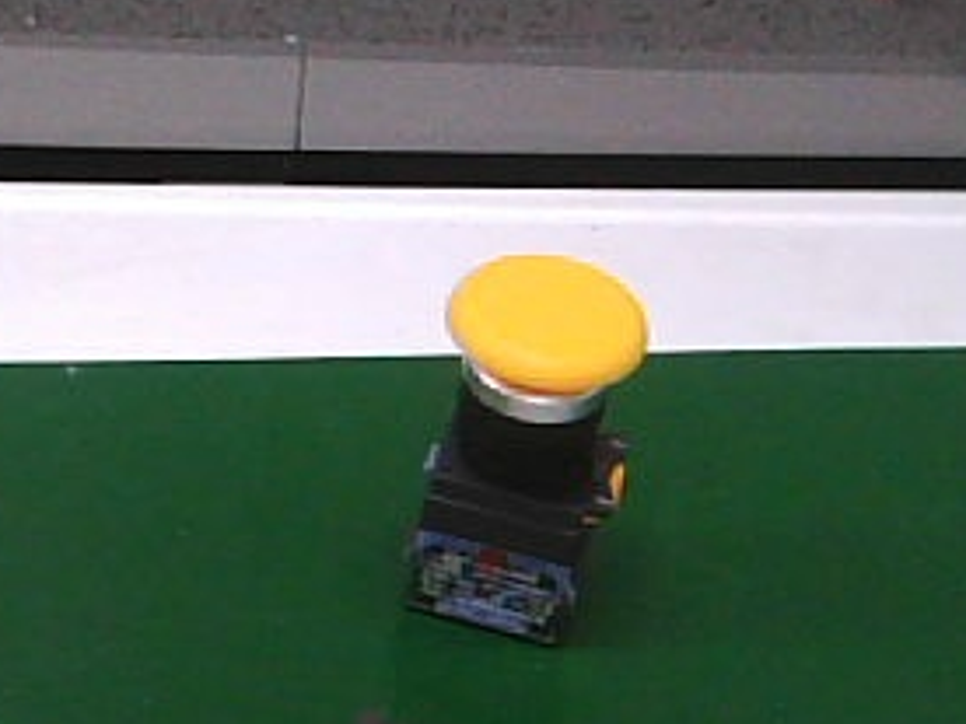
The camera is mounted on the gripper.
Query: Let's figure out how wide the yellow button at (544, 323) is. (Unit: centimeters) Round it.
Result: Something like 4 centimeters.
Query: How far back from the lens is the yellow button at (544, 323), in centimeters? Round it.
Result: About 31 centimeters.
